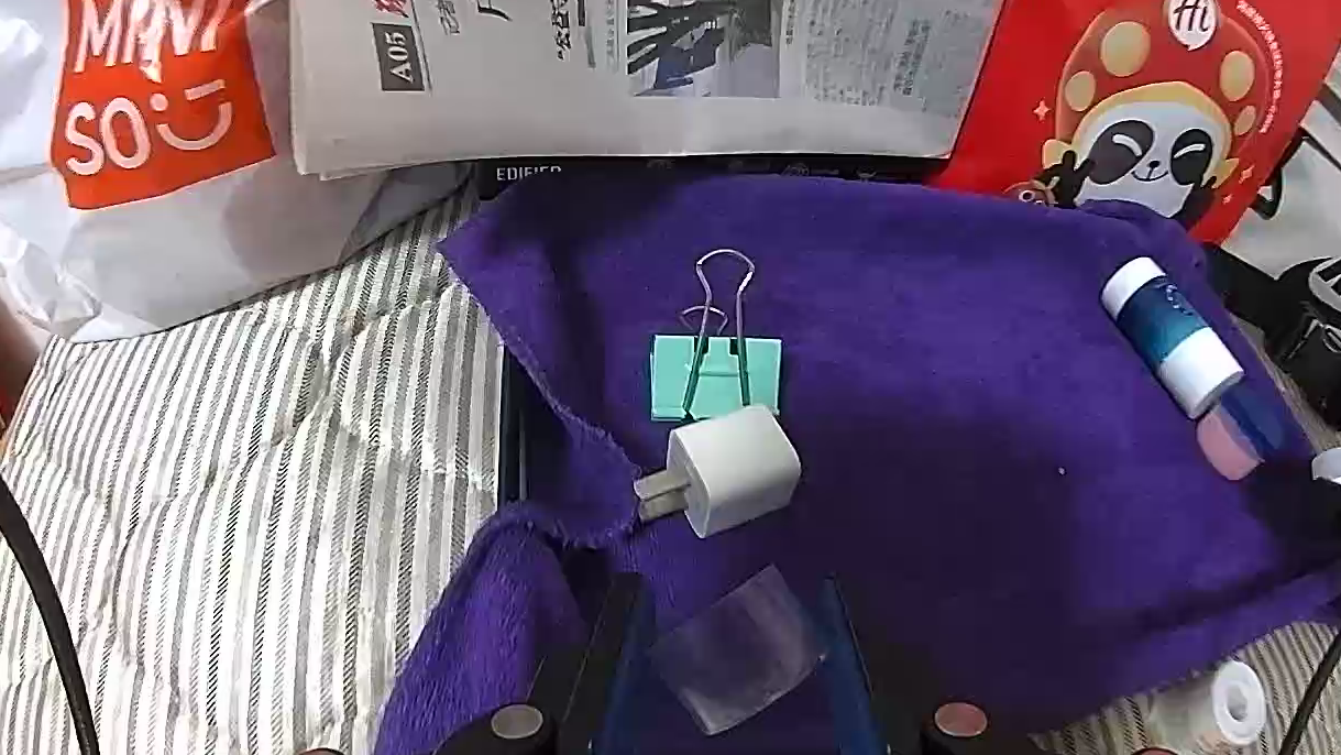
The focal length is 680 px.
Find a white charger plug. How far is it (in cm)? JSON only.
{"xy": [731, 478], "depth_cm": 17.8}
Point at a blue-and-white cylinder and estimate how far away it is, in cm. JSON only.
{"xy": [1174, 340], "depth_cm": 25.8}
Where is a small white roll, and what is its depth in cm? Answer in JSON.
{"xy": [1237, 701], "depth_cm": 15.6}
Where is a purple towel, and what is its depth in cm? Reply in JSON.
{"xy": [966, 537], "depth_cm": 20.8}
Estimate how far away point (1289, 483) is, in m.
0.23
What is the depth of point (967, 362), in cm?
25.7
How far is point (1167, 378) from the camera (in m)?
0.27
